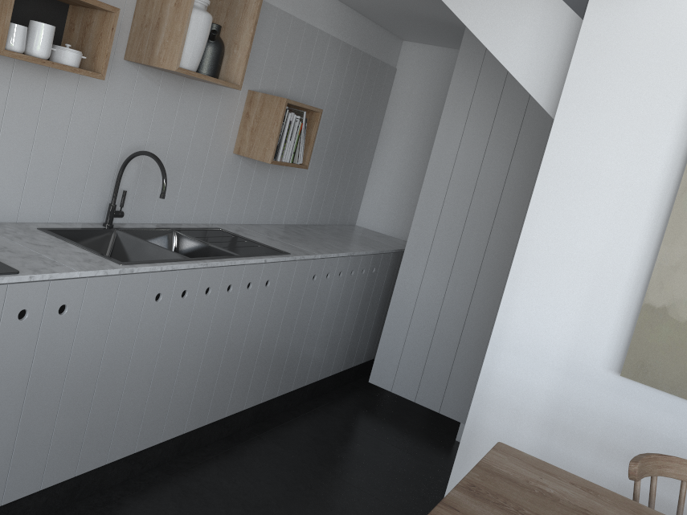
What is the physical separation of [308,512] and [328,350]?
4.19 feet

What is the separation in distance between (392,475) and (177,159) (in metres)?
1.83

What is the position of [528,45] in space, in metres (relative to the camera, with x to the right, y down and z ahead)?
(0.75, -0.86, 2.89)

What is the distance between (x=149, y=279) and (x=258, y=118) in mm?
1383

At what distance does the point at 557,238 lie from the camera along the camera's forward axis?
272 cm

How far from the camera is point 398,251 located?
15.3 feet

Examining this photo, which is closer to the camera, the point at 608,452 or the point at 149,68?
the point at 608,452

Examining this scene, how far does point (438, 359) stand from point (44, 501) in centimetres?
239

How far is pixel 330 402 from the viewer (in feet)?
13.8

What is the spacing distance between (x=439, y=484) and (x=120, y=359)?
1.79 meters

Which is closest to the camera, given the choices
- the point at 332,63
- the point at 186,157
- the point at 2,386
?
the point at 2,386

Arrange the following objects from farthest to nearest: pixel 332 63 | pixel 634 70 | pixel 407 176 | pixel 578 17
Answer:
pixel 407 176 → pixel 332 63 → pixel 578 17 → pixel 634 70

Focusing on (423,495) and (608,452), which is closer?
(608,452)

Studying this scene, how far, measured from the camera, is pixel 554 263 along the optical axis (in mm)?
2731

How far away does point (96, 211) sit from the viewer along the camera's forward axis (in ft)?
9.72

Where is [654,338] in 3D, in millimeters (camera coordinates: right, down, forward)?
(1053, 271, 2543)

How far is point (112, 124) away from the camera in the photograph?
2.88m

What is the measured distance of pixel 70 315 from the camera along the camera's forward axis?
2232 millimetres

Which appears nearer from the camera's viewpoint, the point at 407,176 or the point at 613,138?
the point at 613,138

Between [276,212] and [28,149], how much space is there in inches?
75.0

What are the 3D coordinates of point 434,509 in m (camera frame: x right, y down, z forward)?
(0.16, 0.46, 1.35)

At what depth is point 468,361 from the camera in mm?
4135

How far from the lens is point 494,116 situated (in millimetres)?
4010
